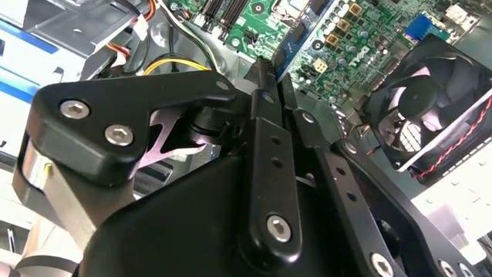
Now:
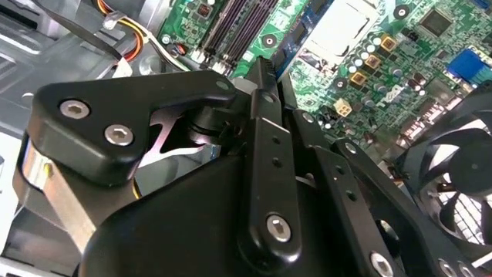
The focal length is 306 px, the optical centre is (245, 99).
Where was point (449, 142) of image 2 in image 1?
[400, 85]
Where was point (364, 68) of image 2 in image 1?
[337, 31]
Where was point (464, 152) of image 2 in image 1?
[409, 89]
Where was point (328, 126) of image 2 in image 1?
[308, 81]
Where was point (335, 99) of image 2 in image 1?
[314, 58]
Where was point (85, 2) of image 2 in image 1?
out of view
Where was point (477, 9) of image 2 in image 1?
out of view
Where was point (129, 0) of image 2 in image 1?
out of view
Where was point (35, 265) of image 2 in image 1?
hidden
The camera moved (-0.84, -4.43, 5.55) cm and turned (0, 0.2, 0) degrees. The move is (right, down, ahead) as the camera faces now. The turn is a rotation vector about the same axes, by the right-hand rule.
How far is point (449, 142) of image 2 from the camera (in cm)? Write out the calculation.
Match in image 1: (400, 85)
Lens distortion: small
With the camera's turn undone = (400, 85) rotated by (0, -0.2, 0) degrees = (399, 85)
Shift in y = 85 − 142 = -57 px
Pixels from centre = 85 − 99 = -14 px
Depth = (focal length × move down − pixels from centre × move ahead) / shift = (306 × (-4.43) − (-14) × 5.55) / (-57) = (-1355.58 − (-77.7)) / (-57) = -1277.88 / (-57) = 22.4 cm
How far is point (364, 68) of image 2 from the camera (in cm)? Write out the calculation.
Match in image 1: (337, 31)
Lens distortion: small
With the camera's turn undone = (337, 31) rotated by (0, -0.2, 0) degrees = (336, 31)
Shift in y = 31 − 68 = -37 px
Pixels from centre = 31 − 99 = -68 px
Depth = (focal length × move down − pixels from centre × move ahead) / shift = (306 × (-4.43) − (-68) × 5.55) / (-37) = (-1355.58 − (-377.4)) / (-37) = -978.18 / (-37) = 26.4 cm
